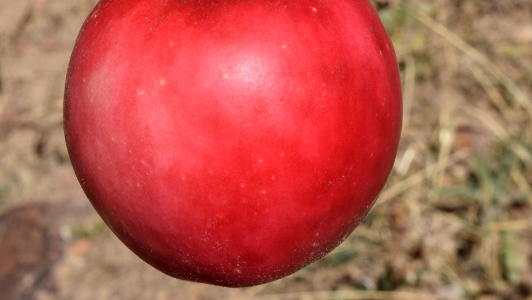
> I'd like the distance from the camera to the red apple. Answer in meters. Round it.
0.17 meters.
